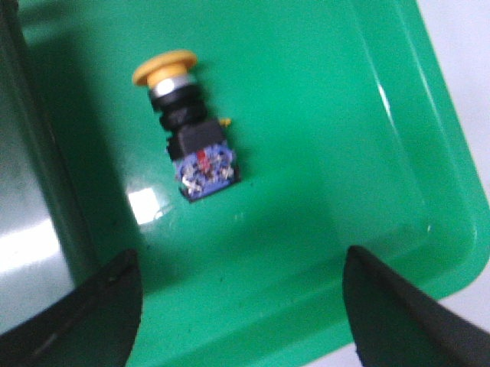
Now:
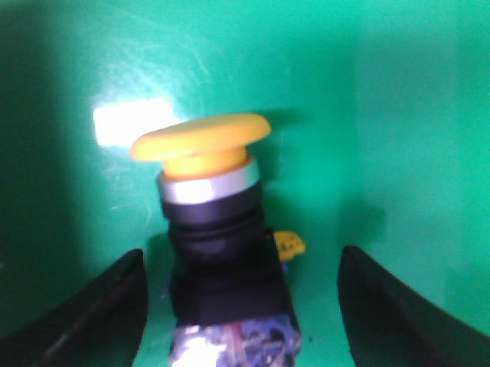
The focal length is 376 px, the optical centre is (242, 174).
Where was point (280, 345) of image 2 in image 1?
[226, 156]
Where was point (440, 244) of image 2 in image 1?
[306, 114]
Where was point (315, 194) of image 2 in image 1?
[232, 102]
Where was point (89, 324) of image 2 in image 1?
on the gripper
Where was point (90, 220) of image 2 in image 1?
[115, 140]
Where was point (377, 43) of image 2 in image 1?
[241, 21]
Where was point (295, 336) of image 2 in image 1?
[232, 154]
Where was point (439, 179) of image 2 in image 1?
[294, 80]
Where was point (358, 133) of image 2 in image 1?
[245, 66]
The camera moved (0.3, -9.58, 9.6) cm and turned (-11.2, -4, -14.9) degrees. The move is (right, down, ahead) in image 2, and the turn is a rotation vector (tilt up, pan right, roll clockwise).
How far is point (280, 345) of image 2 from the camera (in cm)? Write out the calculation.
In image 1: (226, 156)
Lens distortion: small
Corrected for the turn = (226, 156) rotated by (11.2, 4, 14.9) degrees = (267, 81)
Disparity in y = 81 - 345 = -264 px
Pixels from centre = 81 - 174 = -93 px
Depth = (focal length * move down - pixels from centre * move ahead) / disparity = (376 * (-9.58) - (-93) * 9.6) / (-264) = (-3602.08 - (-892.8)) / (-264) = -2709.28 / (-264) = 10.3 cm
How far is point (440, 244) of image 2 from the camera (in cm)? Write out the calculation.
In image 1: (306, 114)
Lens distortion: small
Corrected for the turn = (306, 114) rotated by (11.2, 4, 14.9) degrees = (361, 58)
Disparity in y = 58 - 244 = -186 px
Pixels from centre = 58 - 174 = -116 px
Depth = (focal length * move down - pixels from centre * move ahead) / disparity = (376 * (-9.58) - (-116) * 9.6) / (-186) = (-3602.08 - (-1113.6)) / (-186) = -2488.48 / (-186) = 13.4 cm
